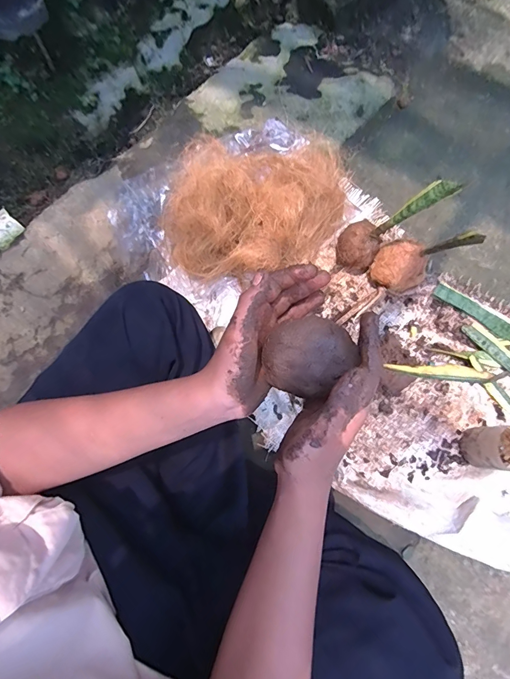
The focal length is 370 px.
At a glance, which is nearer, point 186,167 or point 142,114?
point 186,167

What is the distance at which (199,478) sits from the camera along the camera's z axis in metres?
0.497

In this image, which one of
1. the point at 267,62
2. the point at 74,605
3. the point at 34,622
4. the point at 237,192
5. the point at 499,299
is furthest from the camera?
the point at 267,62

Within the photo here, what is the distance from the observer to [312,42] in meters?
0.907

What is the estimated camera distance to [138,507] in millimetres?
438

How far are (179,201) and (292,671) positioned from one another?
70.0cm

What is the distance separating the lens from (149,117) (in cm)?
97.0

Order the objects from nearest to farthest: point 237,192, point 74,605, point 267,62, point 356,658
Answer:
point 74,605, point 356,658, point 237,192, point 267,62

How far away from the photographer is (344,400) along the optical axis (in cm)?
27.8

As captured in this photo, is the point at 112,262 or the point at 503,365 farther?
the point at 112,262

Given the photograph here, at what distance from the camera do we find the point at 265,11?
41.29 inches

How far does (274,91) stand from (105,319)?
0.720 meters

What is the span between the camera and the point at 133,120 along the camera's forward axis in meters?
0.952

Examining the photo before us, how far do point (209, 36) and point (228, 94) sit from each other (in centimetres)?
29.2

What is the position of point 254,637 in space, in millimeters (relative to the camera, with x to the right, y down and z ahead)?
(0, 234, 294)

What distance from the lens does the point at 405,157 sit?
0.808 metres

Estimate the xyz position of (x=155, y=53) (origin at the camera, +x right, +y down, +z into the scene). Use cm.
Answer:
(-25.7, -74.0, 95.2)

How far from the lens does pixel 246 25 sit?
3.377ft

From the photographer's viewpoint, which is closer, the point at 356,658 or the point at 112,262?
the point at 356,658

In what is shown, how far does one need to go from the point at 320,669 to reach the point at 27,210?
3.365 feet

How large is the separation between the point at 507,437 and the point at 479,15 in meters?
1.035

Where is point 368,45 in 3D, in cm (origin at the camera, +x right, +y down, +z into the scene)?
(28.1, -72.6, 90.6)

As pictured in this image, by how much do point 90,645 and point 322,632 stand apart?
9.04 inches
